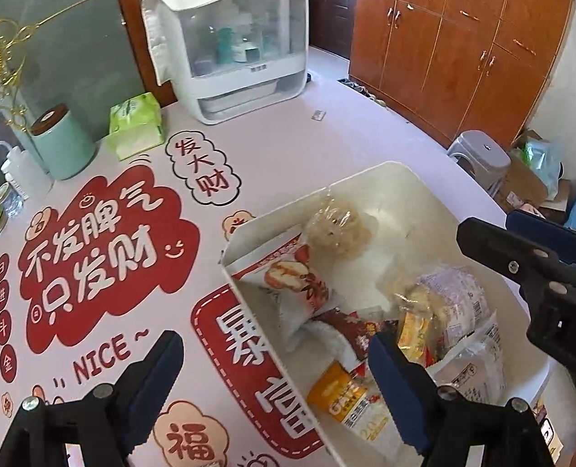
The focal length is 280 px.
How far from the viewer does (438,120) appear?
1586 millimetres

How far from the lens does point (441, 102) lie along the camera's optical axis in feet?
4.870

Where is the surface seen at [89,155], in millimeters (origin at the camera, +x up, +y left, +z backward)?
(172, 396, -448)

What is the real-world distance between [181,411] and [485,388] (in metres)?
0.311

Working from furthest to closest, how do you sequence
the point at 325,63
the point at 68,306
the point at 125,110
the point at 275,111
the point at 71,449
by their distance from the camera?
the point at 325,63
the point at 275,111
the point at 125,110
the point at 68,306
the point at 71,449

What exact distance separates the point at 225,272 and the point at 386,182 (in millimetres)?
229

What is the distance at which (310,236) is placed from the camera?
0.286 m

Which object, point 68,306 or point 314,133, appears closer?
point 68,306

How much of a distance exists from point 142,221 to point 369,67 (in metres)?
2.076

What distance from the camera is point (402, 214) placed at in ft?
1.143

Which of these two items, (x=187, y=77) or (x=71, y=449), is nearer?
(x=71, y=449)

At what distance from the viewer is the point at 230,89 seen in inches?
16.96

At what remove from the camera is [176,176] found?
0.419 m

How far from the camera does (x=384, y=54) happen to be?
1618 millimetres

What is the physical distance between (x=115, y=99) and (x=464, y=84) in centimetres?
175.6

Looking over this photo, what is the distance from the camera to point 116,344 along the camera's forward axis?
268 millimetres

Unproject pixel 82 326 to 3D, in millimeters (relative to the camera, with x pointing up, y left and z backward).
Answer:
(-115, 267, -275)

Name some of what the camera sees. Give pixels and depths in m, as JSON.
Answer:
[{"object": "orange oat packet", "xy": [341, 394], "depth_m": 0.231}, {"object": "round table", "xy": [319, 136], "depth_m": 0.477}, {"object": "white bin", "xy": [392, 182], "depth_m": 0.335}, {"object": "mint canister", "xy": [62, 142], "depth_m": 0.374}, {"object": "green tissue pack", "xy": [135, 124], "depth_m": 0.414}, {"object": "red-and-white bag", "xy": [292, 277], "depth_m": 0.252}]
